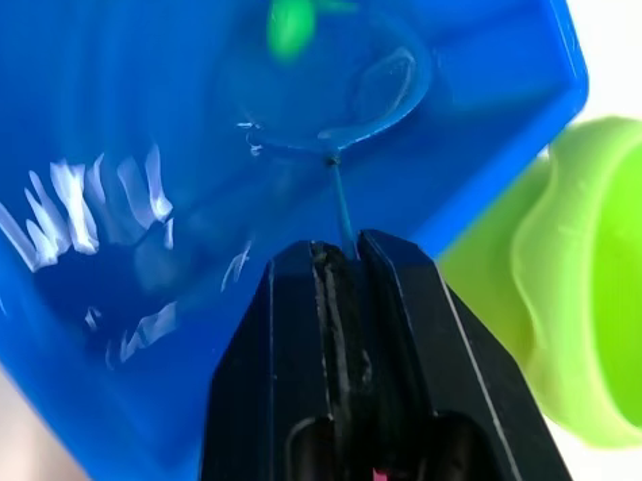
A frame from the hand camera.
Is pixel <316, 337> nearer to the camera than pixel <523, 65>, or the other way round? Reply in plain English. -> In this photo, of pixel <523, 65> and pixel <316, 337>, the one closer to the camera is pixel <316, 337>.
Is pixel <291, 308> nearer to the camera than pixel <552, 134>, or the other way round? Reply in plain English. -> In this photo, of pixel <552, 134> and pixel <291, 308>, the one closer to the camera is pixel <291, 308>.
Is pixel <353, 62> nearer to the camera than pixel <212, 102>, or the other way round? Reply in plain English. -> In this photo, of pixel <212, 102> and pixel <353, 62>, the one closer to the camera is pixel <212, 102>.
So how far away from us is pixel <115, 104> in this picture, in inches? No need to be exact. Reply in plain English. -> Seen from the camera, pixel <115, 104> lies at a depth of 6 in.
